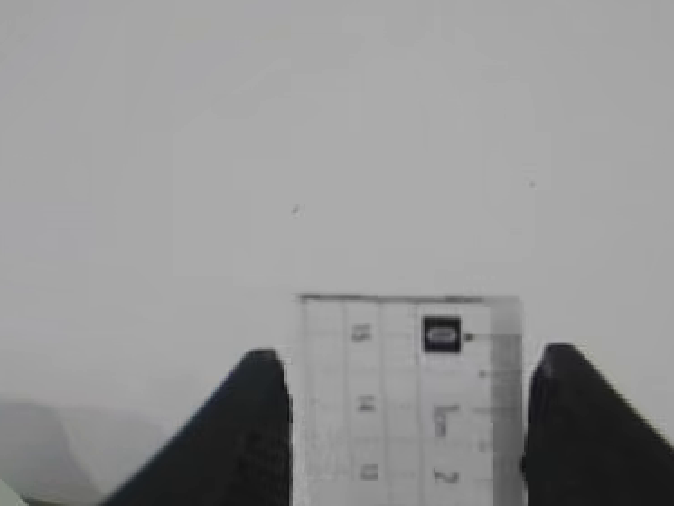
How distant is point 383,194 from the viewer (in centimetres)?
43.8

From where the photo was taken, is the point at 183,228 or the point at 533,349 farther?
the point at 183,228

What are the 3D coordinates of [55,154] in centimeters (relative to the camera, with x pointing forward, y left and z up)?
(54.6, 16.8, 6.0)

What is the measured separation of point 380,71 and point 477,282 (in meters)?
0.195

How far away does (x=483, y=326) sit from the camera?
0.113 m

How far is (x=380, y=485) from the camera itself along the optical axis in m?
0.123

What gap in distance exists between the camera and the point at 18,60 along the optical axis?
0.662 meters

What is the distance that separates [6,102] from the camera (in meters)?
0.616

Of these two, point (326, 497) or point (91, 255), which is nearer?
point (326, 497)

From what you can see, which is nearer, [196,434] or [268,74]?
[196,434]

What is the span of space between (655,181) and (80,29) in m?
0.461

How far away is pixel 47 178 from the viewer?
1.733 ft

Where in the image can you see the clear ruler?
[416, 465]

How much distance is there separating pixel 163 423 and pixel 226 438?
28.3 cm

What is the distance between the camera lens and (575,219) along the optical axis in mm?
391

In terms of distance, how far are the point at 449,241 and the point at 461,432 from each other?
28.6 centimetres

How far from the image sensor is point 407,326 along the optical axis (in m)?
0.115

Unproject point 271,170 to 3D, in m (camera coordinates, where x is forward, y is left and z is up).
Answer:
(0.478, 0.035, 0.044)
